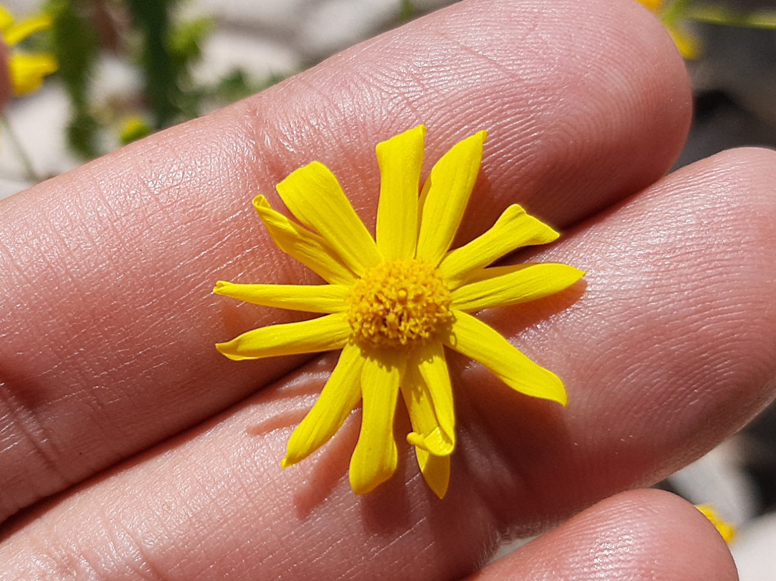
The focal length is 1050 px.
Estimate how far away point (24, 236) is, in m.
0.075
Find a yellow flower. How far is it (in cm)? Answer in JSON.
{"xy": [398, 302], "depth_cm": 6.8}
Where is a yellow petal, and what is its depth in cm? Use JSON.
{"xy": [376, 421], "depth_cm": 6.7}
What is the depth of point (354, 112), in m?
0.073
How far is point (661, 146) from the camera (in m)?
0.073
